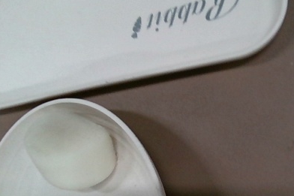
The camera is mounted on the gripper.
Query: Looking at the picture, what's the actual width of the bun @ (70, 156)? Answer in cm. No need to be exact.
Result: Around 5 centimetres.
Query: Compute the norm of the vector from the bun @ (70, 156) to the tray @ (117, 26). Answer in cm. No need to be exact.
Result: Around 11 centimetres.
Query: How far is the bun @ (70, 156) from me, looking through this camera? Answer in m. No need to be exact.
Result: Around 0.19 metres.
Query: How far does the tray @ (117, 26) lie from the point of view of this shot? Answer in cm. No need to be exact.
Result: Around 23 centimetres.
